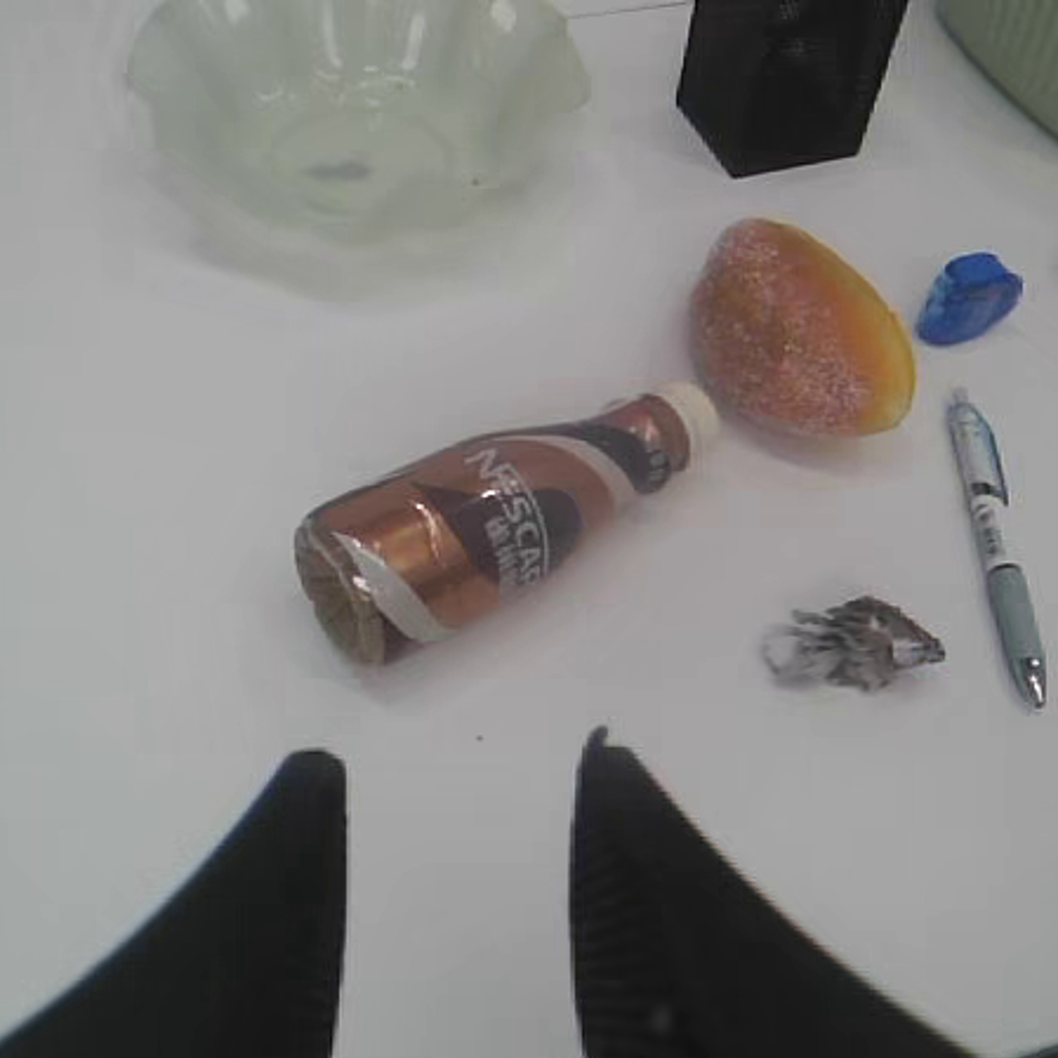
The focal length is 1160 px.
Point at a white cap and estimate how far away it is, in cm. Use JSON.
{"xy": [684, 399], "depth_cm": 44.1}
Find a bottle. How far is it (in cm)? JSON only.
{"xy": [422, 552], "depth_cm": 37.2}
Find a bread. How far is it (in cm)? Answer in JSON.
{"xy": [799, 347], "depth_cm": 44.2}
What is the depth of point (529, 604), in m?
0.428
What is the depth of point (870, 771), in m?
0.388
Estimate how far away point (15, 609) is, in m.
0.427
